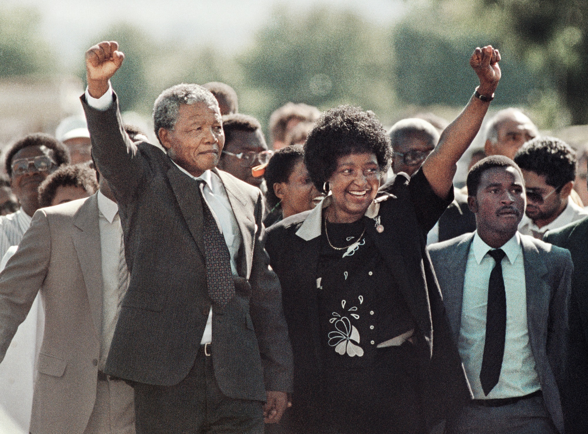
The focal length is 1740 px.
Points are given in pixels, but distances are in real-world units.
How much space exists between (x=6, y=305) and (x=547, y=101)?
5513cm

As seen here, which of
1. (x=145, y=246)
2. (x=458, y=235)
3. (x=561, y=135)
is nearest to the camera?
(x=145, y=246)

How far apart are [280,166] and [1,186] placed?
4.57 m

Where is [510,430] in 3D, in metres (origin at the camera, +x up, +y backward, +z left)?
(-1.10, -8.97, -1.12)

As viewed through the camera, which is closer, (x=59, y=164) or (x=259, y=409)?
(x=259, y=409)

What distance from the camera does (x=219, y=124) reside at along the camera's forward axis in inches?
328

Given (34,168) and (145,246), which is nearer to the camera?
(145,246)

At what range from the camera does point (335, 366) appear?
28.2 ft

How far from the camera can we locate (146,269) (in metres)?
7.78

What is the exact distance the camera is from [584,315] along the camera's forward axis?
9984mm

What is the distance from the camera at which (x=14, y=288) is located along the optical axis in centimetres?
860

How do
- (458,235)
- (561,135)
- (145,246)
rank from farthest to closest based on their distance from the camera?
(561,135)
(458,235)
(145,246)

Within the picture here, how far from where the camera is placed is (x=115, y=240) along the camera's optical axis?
9.16 metres

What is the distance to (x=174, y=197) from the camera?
318 inches

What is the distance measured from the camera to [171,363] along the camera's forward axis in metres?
7.77

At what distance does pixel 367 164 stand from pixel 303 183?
2.57 metres

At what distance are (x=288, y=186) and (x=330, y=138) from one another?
8.09ft

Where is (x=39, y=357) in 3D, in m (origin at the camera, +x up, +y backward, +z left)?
(-0.71, -8.73, 1.28)

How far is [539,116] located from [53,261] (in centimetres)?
5713

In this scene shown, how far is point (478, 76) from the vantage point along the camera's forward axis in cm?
859

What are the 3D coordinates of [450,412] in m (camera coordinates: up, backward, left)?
(-0.98, -8.69, -0.78)

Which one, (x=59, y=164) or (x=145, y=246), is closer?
(x=145, y=246)

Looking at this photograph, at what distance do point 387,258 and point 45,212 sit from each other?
5.92 ft
